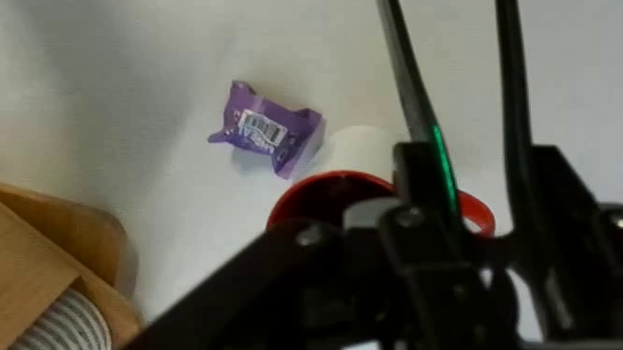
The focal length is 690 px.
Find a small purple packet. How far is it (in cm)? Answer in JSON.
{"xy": [271, 130], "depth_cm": 44.1}
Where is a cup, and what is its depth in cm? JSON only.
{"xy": [346, 177], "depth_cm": 35.5}
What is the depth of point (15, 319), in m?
0.41
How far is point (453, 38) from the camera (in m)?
0.43
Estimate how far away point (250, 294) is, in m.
0.10
